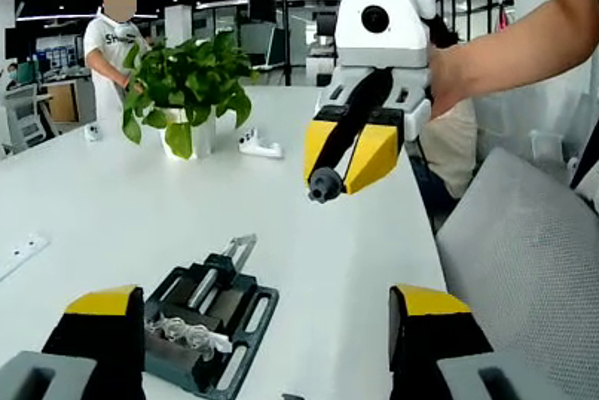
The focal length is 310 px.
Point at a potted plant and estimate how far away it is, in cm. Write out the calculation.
Position in the image: (189, 82)
Endpoints: (186, 42), (186, 158)
Size in the image = 158 - 42 = 116 px
Physical size ~ 27.3 cm
Distance = focal length * physical size / size in the image = 310 * 27.3 / 116 = 73.0 cm
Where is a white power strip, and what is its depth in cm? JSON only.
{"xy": [33, 244], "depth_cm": 41.0}
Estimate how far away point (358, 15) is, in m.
0.22
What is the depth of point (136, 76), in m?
0.71
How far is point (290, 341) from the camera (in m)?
0.27
